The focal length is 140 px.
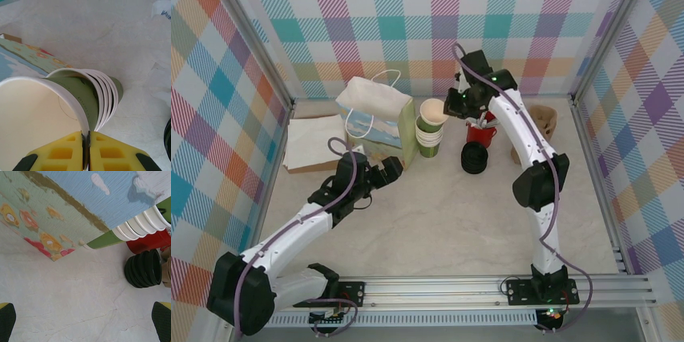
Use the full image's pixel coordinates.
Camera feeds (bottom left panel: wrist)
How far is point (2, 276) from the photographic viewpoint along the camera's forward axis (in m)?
0.207

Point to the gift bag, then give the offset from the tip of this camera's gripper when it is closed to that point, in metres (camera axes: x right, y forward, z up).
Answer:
(77, 203), offset (-0.006, 0.048, 0.089)

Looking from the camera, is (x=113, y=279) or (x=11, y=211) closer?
(x=11, y=211)

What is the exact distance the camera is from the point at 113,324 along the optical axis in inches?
12.23

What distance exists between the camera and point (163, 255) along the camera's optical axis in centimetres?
54.3

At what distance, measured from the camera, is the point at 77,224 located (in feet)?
0.545

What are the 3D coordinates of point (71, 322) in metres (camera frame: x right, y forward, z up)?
(-0.026, 0.252, -0.121)

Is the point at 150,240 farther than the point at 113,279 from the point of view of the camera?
Yes

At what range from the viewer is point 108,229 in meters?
0.155

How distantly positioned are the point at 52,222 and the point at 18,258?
0.096 m

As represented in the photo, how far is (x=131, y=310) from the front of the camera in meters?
0.359

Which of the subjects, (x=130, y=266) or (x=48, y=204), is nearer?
(x=48, y=204)

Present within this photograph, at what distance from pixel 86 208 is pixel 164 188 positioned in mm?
69

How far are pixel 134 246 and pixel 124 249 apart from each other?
3.2 centimetres

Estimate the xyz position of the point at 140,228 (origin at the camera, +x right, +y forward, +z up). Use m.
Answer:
(0.085, 0.218, 0.043)

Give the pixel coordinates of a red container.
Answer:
[152, 240]

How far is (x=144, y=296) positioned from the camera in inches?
16.11

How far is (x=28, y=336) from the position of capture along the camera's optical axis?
0.206 metres

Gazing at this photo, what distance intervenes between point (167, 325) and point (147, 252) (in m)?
0.299
